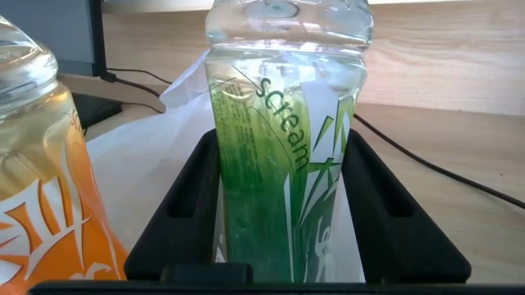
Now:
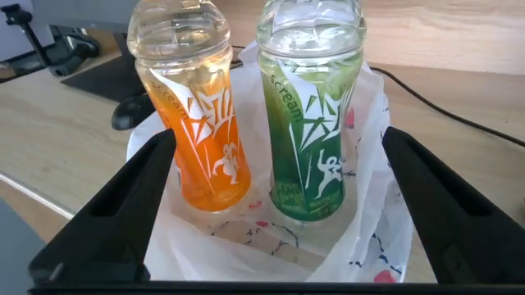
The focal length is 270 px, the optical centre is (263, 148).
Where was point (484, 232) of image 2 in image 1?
on the gripper
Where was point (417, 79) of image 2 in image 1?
[388, 120]
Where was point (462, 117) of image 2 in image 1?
[446, 169]
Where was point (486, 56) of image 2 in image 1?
[458, 93]
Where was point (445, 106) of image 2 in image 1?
[424, 155]
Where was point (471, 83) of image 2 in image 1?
[447, 124]
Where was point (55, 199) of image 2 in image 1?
out of view
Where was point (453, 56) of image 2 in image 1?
[423, 93]
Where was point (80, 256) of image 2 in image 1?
on the gripper
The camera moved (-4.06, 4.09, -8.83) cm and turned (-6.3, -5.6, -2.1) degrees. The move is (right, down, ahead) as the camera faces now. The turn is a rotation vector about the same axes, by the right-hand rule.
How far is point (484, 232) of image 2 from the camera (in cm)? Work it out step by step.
Same point in image 1: it moves with the camera, so can't triangulate
Depth by eye ≈ 6.8 cm
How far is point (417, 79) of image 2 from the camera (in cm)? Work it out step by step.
Same point in image 1: (388, 120)
Lens distortion: small
With the camera's turn undone = (388, 120) rotated by (6.3, 5.6, 2.1) degrees = (426, 93)
Shift in y = 93 - 79 = 14 px
Pixels from centre = 93 - 148 = -55 px
Depth = (focal length × move down - pixels from centre × move ahead) / shift = (270 × 4.09 - (-55) × (-8.83)) / 14 = (1104.3 - 485.65) / 14 = 618.65 / 14 = 44.2 cm
